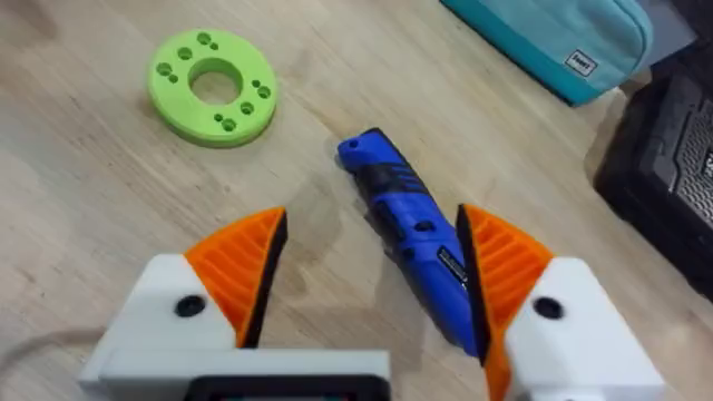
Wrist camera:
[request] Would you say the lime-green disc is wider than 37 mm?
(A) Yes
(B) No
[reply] A
